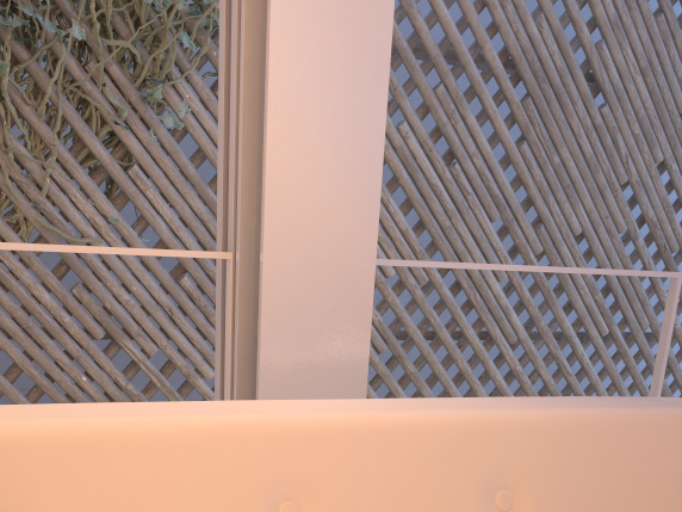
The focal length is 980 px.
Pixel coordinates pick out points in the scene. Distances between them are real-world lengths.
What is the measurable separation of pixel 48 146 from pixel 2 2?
307 mm

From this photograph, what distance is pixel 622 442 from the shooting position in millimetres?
1011

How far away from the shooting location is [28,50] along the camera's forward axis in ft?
8.83

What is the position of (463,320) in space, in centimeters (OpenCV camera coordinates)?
(40, 20, 342)

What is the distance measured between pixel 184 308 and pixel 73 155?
0.46 meters

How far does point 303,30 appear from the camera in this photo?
4.16 ft

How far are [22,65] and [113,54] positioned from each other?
22 centimetres

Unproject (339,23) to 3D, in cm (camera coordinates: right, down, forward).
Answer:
(-1, -23, 129)

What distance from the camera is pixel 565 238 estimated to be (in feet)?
12.0

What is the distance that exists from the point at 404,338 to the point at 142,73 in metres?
1.15

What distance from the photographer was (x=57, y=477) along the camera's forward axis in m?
0.76

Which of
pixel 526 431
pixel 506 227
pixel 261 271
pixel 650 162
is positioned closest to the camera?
pixel 526 431

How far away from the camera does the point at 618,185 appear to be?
3.75m

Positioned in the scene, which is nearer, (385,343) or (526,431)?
(526,431)

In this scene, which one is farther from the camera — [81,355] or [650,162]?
[650,162]

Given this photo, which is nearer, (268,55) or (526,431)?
(526,431)

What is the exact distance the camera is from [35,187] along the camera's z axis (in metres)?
2.68

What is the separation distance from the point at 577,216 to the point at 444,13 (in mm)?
787

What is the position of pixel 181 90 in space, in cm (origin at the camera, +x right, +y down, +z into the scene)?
(-41, -39, 290)

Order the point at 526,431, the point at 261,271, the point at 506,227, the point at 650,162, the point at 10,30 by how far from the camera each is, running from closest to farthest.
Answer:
the point at 526,431
the point at 261,271
the point at 10,30
the point at 506,227
the point at 650,162

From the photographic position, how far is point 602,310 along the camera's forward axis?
3.75m

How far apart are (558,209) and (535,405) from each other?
2649mm

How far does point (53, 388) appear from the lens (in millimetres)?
2683
